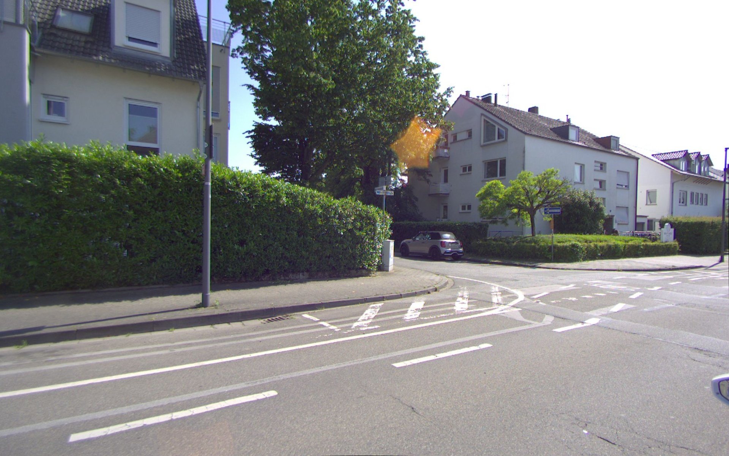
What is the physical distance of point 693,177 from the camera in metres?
40.4

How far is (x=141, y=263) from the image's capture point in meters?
8.18

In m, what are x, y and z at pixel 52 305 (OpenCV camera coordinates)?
(-5.70, 1.29, 6.76)

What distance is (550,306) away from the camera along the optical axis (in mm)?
7333

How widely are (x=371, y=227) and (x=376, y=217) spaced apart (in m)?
0.42

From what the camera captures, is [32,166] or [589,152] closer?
[32,166]

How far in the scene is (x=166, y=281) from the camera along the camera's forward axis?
8.51 m

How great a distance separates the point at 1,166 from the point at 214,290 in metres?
4.32

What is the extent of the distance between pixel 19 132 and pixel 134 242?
17.0ft

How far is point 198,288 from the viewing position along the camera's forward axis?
8414 mm

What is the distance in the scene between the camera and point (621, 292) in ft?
28.8

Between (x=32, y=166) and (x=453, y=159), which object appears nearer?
(x=32, y=166)

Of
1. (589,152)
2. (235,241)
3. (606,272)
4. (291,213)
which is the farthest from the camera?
(589,152)

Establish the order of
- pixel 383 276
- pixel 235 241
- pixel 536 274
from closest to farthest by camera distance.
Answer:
pixel 235 241
pixel 383 276
pixel 536 274

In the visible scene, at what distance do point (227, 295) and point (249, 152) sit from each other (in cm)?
1577

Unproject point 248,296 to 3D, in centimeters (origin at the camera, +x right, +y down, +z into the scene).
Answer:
(-246, 130, 775)

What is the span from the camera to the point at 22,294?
7272 millimetres

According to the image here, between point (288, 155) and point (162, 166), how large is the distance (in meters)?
10.9

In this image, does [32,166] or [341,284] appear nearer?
[32,166]

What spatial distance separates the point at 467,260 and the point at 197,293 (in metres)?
12.7

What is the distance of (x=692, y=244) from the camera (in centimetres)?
2467

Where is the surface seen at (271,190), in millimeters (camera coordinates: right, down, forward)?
(-2408, -962, 9368)

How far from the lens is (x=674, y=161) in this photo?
37777 millimetres
